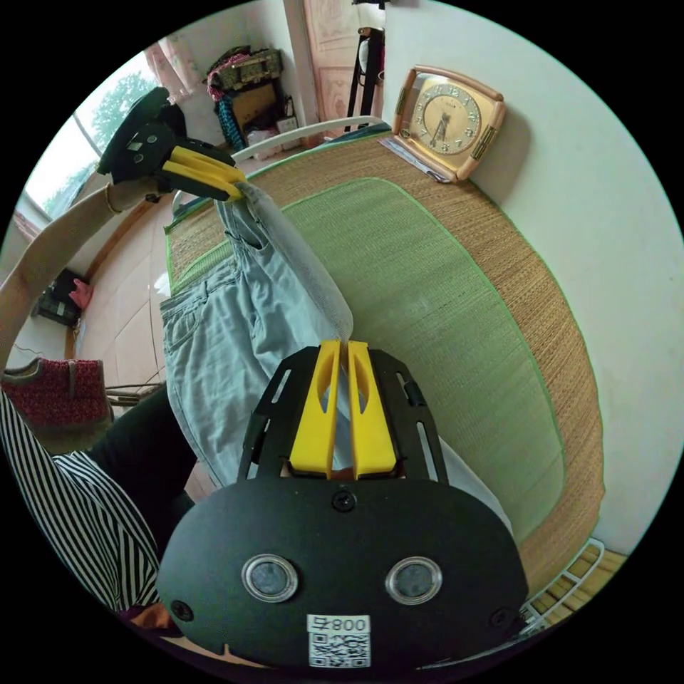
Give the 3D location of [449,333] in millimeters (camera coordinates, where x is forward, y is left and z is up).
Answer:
(373, -215, 30)

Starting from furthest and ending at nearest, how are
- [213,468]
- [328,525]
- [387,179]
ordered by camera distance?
[387,179], [213,468], [328,525]

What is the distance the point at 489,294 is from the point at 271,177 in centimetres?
74.4

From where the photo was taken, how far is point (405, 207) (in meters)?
0.439

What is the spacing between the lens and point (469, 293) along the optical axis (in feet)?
1.268

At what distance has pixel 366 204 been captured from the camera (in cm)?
44.5

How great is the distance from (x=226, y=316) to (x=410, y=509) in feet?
1.427

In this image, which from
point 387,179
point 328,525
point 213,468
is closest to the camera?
point 328,525

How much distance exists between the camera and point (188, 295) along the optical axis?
39.8 cm

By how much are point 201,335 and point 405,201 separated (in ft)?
2.004

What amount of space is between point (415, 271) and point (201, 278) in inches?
20.37

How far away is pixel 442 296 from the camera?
38.8cm

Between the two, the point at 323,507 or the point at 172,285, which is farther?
the point at 172,285

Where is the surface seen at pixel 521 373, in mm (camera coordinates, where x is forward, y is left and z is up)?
(350, -409, -59)

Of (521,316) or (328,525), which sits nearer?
(328,525)

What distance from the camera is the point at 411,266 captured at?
15.86 inches

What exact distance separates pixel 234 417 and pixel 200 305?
10.43 inches

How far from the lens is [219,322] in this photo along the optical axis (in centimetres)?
36.9

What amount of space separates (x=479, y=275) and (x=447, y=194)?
30.7 cm

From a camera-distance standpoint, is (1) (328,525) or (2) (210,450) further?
(2) (210,450)

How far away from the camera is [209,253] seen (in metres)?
0.434

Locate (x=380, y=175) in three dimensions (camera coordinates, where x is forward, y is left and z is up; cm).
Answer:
(47.5, -11.3, 53.5)

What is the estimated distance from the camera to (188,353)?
0.358 m
